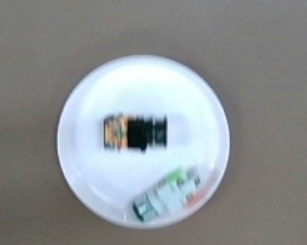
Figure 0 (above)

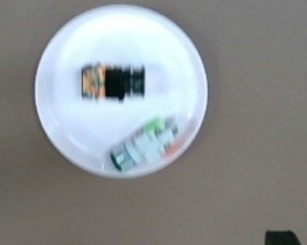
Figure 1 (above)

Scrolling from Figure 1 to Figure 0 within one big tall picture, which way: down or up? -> up
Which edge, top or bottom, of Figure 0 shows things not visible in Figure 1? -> top
